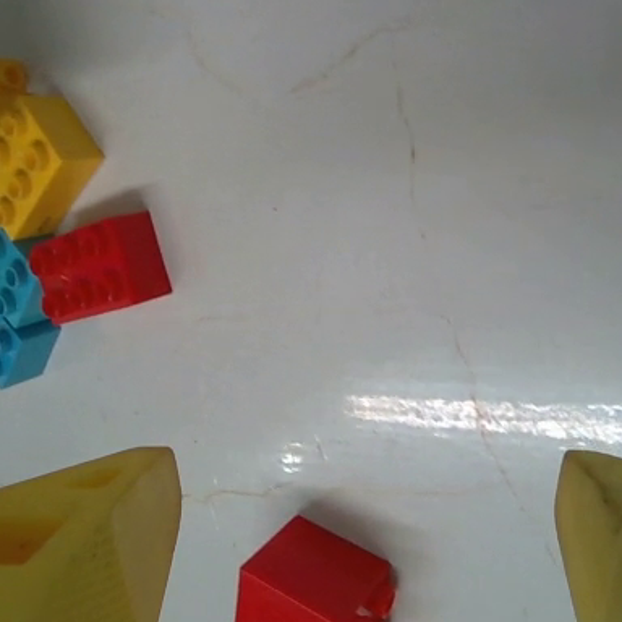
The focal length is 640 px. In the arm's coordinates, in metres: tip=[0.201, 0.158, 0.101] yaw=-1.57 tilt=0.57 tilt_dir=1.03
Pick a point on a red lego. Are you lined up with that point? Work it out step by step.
Red lego: at (315, 585)
Where the gripper would land: (527, 325)
Gap right in the image ≈ -0.055 m
Gap up in the image ≈ -0.087 m
Image right, in the arm's axes = (cos(yaw), sin(yaw)) = (cos(-1.57), sin(-1.57)) = (0.001, -1.000)
Image up, in the arm's axes = (-sin(yaw), cos(yaw)) = (1.000, 0.001)
Move = gap right × image right + gap up × image up = -0.055 × (0.001, -1.000) + (-0.087) × (1.000, 0.001) = (-0.087, 0.055) m
Target = tip + move = (0.201, 0.158) + (-0.087, 0.055) = (0.114, 0.213) m
Length of the move = √((-0.087)² + 0.055²) = 0.103 m
Lined up (within 0.02 m)? 0.103 ≥ 0.02, so no
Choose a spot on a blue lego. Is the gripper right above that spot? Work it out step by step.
Blue lego: at (0, 272)
Where the gripper would land: (527, 325)
Gap right in the image ≈ -0.206 m
Gap up in the image ≈ -0.006 m (measured in the arm's xy plane; from this camera angle, the point appears above the landing spot)
Image right, in the arm's axes = (cos(yaw), sin(yaw)) = (cos(-1.57), sin(-1.57)) = (0.001, -1.000)
Image up, in the arm's axes = (-sin(yaw), cos(yaw)) = (1.000, 0.001)
Move = gap right × image right + gap up × image up = -0.206 × (0.001, -1.000) + (-0.006) × (1.000, 0.001) = (-0.006, 0.206) m
Target = tip + move = (0.201, 0.158) + (-0.006, 0.206) = (0.195, 0.364) m
Length of the move = √((-0.006)² + 0.206²) = 0.206 m
Lined up (within 0.02 m)? 0.206 ≥ 0.02, so no
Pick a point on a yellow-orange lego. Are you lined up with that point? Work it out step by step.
Yellow-orange lego: at (41, 162)
Where the gripper would land: (527, 325)
Gap right in the image ≈ -0.169 m
Gap up in the image ≈ 0.039 m
Image right, in the arm's axes = (cos(yaw), sin(yaw)) = (cos(-1.57), sin(-1.57)) = (0.001, -1.000)
Image up, in the arm's axes = (-sin(yaw), cos(yaw)) = (1.000, 0.001)
Move = gap right × image right + gap up × image up = -0.169 × (0.001, -1.000) + 0.039 × (1.000, 0.001) = (0.039, 0.169) m
Target = tip + move = (0.201, 0.158) + (0.039, 0.169) = (0.240, 0.327) m
Length of the move = √(0.039² + 0.169²) = 0.173 m
Lined up (within 0.02 m)? 0.173 ≥ 0.02, so no
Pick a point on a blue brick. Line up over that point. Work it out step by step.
Blue brick: at (15, 357)
Where the gripper would land: (527, 325)
Gap right in the image ≈ -0.204 m
Gap up in the image ≈ -0.041 m
Image right, in the arm's axes = (cos(yaw), sin(yaw)) = (cos(-1.57), sin(-1.57)) = (0.001, -1.000)
Image up, in the arm's axes = (-sin(yaw), cos(yaw)) = (1.000, 0.001)
Move = gap right × image right + gap up × image up = -0.204 × (0.001, -1.000) + (-0.041) × (1.000, 0.001) = (-0.041, 0.204) m
Target = tip + move = (0.201, 0.158) + (-0.041, 0.204) = (0.160, 0.362) m
Length of the move = √((-0.041)² + 0.204²) = 0.208 m
Lined up before moving (within 0.02 m)? 0.208 ≥ 0.02, so no
